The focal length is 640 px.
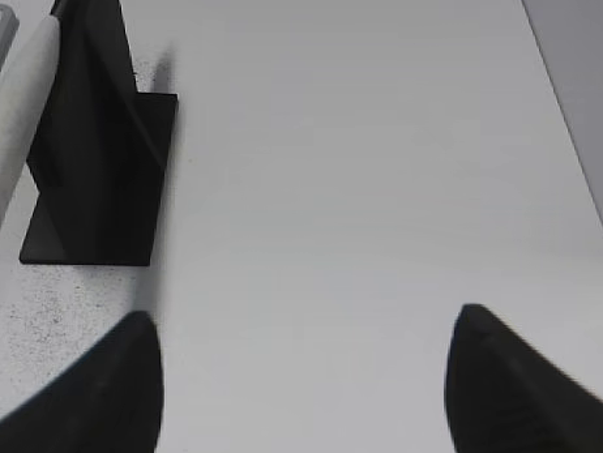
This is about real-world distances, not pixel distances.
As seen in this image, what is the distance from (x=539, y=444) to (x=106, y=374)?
5.9 centimetres

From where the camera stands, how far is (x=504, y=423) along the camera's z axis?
0.09 m

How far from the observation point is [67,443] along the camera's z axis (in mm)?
77

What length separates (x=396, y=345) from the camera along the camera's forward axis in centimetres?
37.7

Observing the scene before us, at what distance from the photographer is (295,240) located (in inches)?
16.51

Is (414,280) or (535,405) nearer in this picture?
(535,405)

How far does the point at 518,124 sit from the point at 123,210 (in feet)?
0.99

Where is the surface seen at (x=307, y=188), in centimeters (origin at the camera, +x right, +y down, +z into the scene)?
(0.4, -2.6, 44.7)

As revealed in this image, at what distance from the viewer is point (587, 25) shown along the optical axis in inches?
18.83

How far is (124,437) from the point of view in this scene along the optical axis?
9.8 centimetres

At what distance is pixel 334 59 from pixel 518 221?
0.20 metres

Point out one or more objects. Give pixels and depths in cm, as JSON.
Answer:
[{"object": "stand", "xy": [92, 171], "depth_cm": 37.7}]

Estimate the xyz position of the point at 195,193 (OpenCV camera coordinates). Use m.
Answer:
(-0.073, -0.022, 0.440)

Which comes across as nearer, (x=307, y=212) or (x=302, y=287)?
(x=302, y=287)

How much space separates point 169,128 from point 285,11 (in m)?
0.17

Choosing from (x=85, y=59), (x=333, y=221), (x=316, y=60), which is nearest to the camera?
(x=85, y=59)

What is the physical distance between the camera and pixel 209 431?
0.34 meters

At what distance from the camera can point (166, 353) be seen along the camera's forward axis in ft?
1.21
